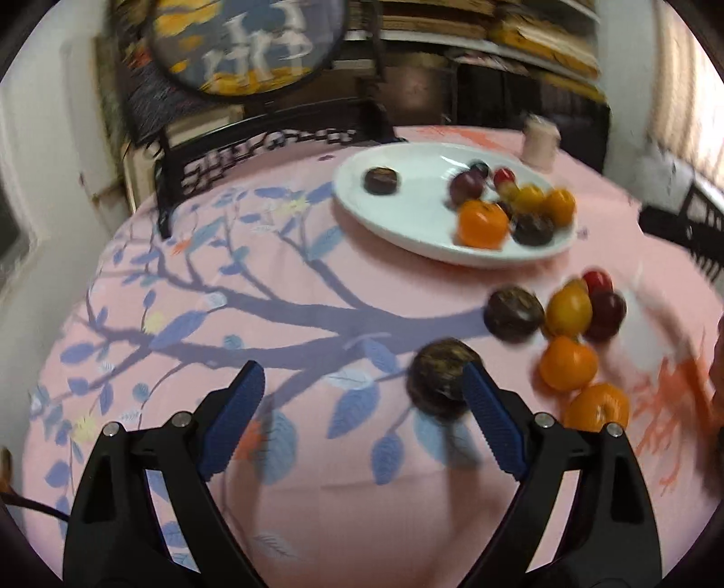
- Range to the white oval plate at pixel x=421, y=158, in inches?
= 13
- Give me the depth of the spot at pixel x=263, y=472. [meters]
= 0.11
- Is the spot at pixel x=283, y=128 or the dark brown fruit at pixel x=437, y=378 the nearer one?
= dark brown fruit at pixel x=437, y=378
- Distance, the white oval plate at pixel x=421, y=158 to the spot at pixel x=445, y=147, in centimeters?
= 4
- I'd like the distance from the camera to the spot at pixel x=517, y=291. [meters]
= 0.16
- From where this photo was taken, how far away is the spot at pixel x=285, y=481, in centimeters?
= 11
